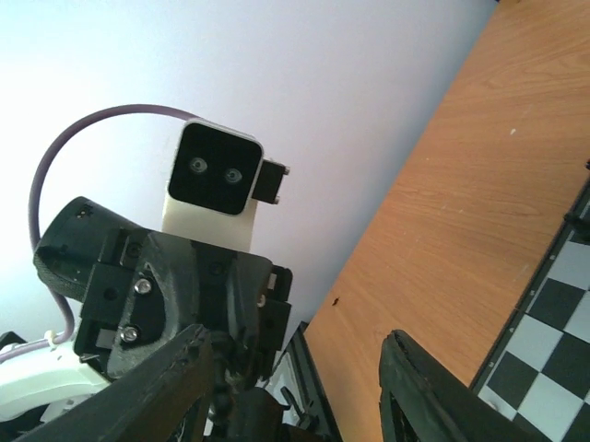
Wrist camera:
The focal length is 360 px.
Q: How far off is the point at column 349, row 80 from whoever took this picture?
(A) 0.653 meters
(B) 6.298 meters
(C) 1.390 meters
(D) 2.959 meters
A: A
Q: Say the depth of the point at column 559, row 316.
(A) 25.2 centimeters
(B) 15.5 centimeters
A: A
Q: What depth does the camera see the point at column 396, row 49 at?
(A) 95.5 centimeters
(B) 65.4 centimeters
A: B
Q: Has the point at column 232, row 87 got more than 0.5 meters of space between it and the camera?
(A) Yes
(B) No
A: A
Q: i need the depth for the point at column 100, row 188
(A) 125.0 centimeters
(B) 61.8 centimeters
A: B
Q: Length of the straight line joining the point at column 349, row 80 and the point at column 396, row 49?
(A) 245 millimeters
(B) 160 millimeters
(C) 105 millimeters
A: C
